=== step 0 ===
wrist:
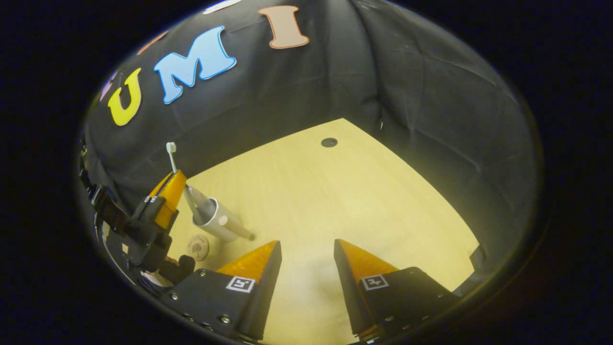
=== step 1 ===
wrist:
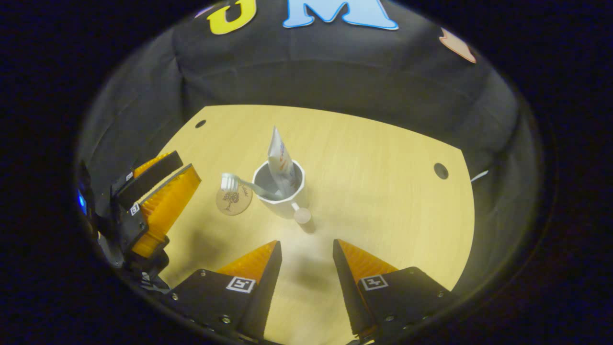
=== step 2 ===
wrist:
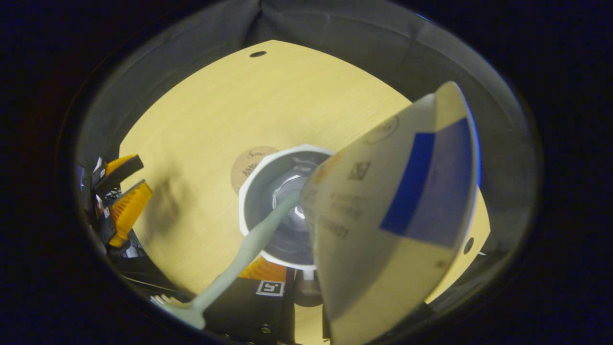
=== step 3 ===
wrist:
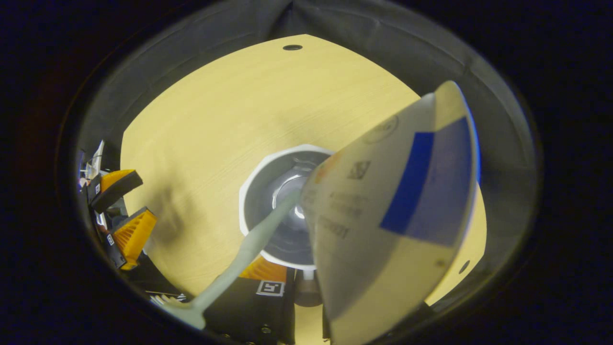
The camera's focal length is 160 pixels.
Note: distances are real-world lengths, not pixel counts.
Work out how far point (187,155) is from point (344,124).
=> roughly 26.8 centimeters
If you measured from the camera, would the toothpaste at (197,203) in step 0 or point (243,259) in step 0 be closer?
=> point (243,259) in step 0
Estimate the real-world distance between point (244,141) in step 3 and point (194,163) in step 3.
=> roughly 9.7 centimeters
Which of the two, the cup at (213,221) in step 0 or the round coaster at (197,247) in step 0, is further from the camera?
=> the round coaster
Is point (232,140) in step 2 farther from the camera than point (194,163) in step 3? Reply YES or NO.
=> YES
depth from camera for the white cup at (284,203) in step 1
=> roughly 19.8 centimeters
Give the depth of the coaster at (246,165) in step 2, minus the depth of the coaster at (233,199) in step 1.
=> -7.7 centimeters
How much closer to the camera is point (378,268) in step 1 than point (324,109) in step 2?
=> 16.5 centimeters
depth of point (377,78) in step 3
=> roughly 24.3 centimeters
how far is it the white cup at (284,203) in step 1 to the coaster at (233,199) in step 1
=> roughly 16.2 centimeters
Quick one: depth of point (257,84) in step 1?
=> roughly 48.1 centimeters
